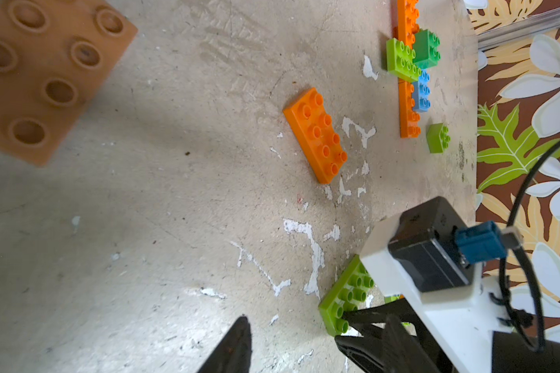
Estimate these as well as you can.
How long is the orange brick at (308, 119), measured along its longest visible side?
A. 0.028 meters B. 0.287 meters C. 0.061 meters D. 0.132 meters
C. 0.061 meters
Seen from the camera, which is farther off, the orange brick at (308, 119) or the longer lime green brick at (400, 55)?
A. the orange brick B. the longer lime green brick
B. the longer lime green brick
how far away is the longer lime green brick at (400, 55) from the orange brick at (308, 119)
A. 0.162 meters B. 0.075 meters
A. 0.162 meters
